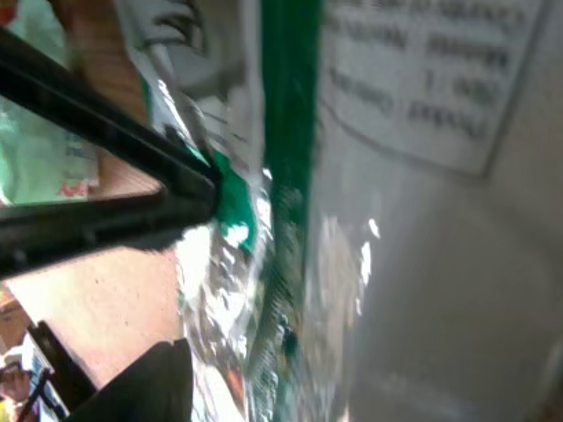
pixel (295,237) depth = 107 mm.
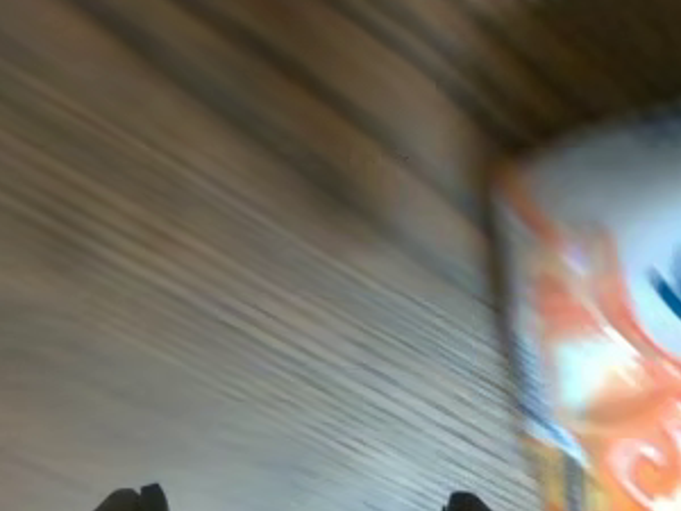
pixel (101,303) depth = 111 mm.
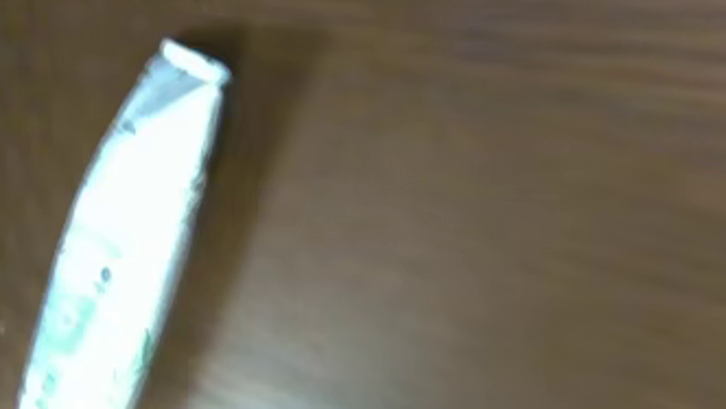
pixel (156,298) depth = 297 mm.
